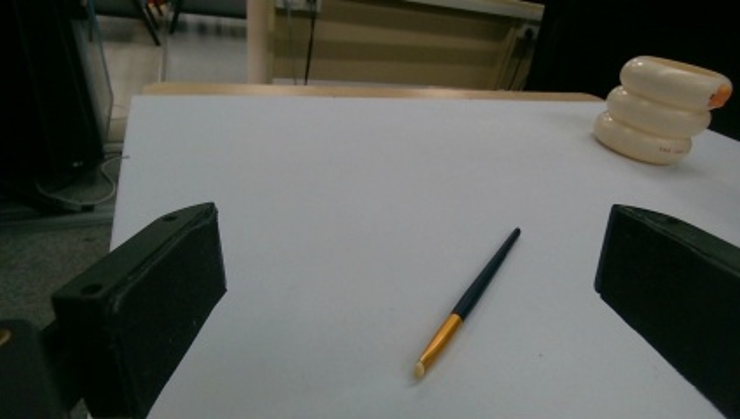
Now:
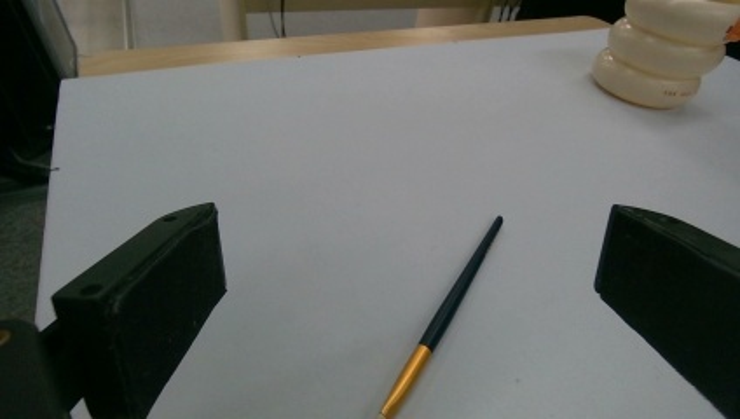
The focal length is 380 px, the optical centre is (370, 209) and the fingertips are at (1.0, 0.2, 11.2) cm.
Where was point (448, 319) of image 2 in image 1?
[476, 298]
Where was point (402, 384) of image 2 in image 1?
[438, 341]
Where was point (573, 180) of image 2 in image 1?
[581, 210]
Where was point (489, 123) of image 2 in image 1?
[503, 161]
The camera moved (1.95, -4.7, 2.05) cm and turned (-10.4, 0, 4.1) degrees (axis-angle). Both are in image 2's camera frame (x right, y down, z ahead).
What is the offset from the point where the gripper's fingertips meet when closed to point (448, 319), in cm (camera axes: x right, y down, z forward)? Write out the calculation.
Match in image 1: (476, 298)
Lens distortion: small
Corrected for the turn = (476, 298) rotated by (10.4, 0, -4.1) degrees = (477, 220)
Shift in y = 220 - 319 = -99 px
Pixels from centre = 220 - 209 = 11 px
Depth = (focal length * move down - pixels from centre * move ahead) / shift = (380 * (-4.7) - 11 * 2.05) / (-99) = (-1786 - 22.55) / (-99) = -1808.55 / (-99) = 18.3 cm
Right of the camera = (x - centre x) * depth / focal length = (448 - 370) * 18.3 / 380 = 3.8 cm
Down from the camera = (y - centre y) * depth / focal length = (319 - 209) * 18.3 / 380 = 5.3 cm
From the fingertips = (right, down, depth) - fingertips = (3.8, 5.3, 18.3) - (1.0, 0.2, 11.2) = (2.8, 5.1, 7.1) cm
If I closed now, would that point be between the fingertips? no
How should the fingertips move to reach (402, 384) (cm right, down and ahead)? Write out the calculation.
Match in image 1: (438, 341)
Lens distortion: small
Corrected for the turn = (438, 341) rotated by (10.4, 0, -4.1) degrees = (442, 263)
Shift in y = 263 - 384 = -121 px
Pixels from centre = 263 - 209 = 54 px
Depth = (focal length * move down - pixels from centre * move ahead) / shift = (380 * (-4.7) - 54 * 2.05) / (-121) = (-1786 - 110.7) / (-121) = -1896.7 / (-121) = 15.7 cm
Right of the camera = (x - centre x) * depth / focal length = (402 - 370) * 15.7 / 380 = 1.3 cm
Down from the camera = (y - centre y) * depth / focal length = (384 - 209) * 15.7 / 380 = 7.2 cm
From the fingertips = (right, down, depth) - fingertips = (1.3, 7.2, 15.7) - (1.0, 0.2, 11.2) = (0.3, 7.0, 4.5) cm
If I closed now, would that point be between the fingertips? no
